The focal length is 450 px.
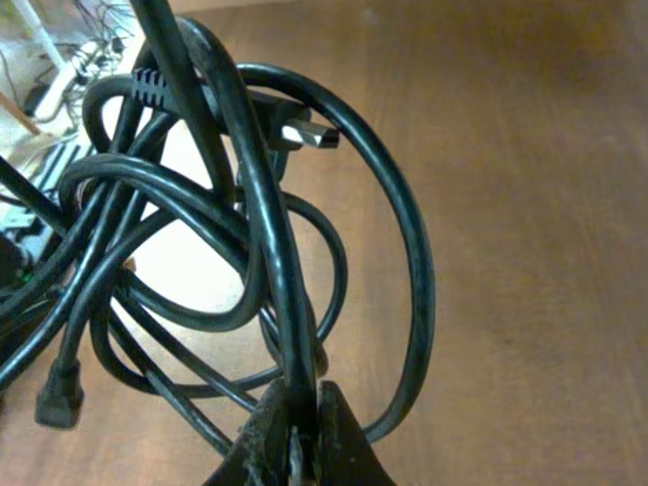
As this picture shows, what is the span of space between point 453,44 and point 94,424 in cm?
61.0

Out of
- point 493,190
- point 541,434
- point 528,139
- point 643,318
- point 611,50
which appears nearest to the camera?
point 541,434

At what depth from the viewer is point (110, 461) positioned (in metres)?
0.331

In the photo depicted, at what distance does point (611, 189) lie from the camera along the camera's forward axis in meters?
0.439

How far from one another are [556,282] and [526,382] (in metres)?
0.096

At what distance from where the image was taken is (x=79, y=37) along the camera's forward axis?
2352 mm

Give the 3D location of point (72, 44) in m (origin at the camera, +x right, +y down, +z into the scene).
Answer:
(-1.383, -1.089, 2.381)

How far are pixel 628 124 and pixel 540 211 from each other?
16.7 centimetres

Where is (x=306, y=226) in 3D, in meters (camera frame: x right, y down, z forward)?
(-0.018, -0.017, 0.447)

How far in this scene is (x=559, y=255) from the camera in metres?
0.402

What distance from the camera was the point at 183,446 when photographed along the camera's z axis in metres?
0.333

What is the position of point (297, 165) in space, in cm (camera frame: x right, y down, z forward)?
(-3.0, -8.6, 50.1)

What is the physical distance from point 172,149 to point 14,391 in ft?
0.991

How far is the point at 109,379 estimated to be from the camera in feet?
1.213

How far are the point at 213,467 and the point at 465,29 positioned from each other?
625 mm

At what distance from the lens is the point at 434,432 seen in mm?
323

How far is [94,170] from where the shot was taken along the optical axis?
5.02 inches

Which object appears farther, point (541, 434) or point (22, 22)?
point (22, 22)

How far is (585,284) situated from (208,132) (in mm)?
376

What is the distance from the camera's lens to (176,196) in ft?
0.375

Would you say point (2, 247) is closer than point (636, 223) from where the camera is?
Yes

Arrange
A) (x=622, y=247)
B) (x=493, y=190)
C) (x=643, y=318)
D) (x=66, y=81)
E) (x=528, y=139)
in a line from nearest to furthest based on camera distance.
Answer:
(x=643, y=318) → (x=622, y=247) → (x=493, y=190) → (x=528, y=139) → (x=66, y=81)

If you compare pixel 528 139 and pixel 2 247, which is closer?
pixel 2 247
